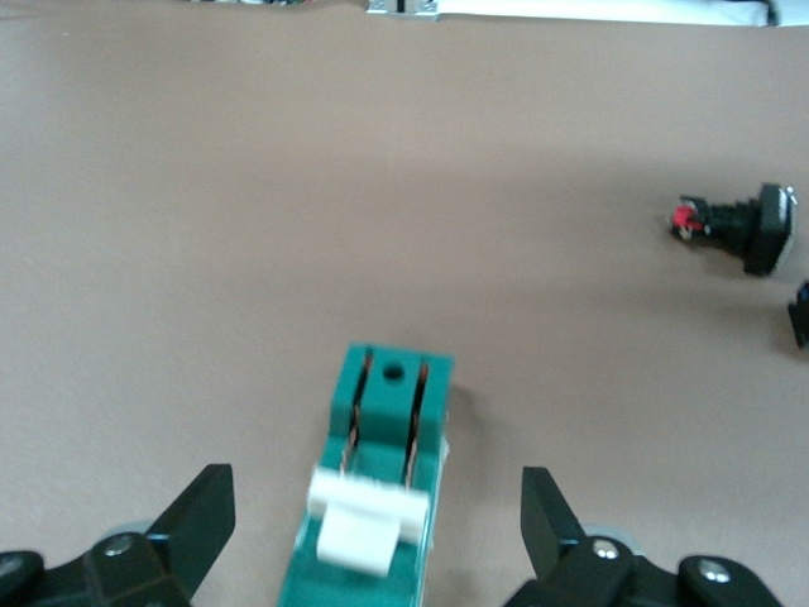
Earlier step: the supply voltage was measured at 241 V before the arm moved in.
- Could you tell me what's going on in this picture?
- Two black gripper fingers sit either side of a teal switch-like device with a white handle on a beige surface, with a black and red component and part of another dark object off to the right.
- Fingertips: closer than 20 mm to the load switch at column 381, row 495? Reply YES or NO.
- YES
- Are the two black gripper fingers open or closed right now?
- Open, spread apart.
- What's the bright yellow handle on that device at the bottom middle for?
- The handle is white, not yellow.
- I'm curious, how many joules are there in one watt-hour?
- One watt-hour is 3,600 joules.
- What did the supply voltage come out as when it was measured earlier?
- It was measured at 241 V.
